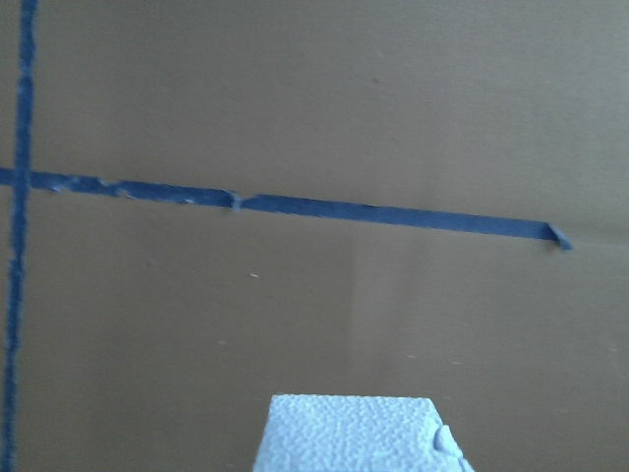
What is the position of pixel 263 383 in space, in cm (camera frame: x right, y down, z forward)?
(-3.0, 8.8, 26.9)

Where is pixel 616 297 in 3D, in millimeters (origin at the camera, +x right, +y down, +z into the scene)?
(177, 37, 264)

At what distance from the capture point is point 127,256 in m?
0.268

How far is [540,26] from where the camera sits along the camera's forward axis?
0.257 metres

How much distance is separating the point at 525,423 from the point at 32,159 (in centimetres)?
33.0

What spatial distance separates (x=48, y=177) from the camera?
0.877ft

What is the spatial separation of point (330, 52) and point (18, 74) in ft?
0.602

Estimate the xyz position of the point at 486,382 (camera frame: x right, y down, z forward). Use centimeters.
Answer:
(10.1, 8.7, 26.6)

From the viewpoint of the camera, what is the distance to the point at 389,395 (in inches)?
10.53

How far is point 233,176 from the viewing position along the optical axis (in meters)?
0.264

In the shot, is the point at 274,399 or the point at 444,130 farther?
the point at 444,130

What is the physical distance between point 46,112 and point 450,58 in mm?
236

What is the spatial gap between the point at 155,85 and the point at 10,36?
0.091 metres

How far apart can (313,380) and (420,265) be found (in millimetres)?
92

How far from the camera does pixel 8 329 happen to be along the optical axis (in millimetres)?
272

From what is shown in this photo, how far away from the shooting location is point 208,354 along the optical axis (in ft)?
0.884

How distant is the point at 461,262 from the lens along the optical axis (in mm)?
263

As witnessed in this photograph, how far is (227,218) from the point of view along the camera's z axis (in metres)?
0.266

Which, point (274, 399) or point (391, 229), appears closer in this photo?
point (274, 399)

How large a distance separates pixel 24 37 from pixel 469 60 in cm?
25.9

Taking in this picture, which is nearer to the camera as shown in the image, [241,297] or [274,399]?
[274,399]
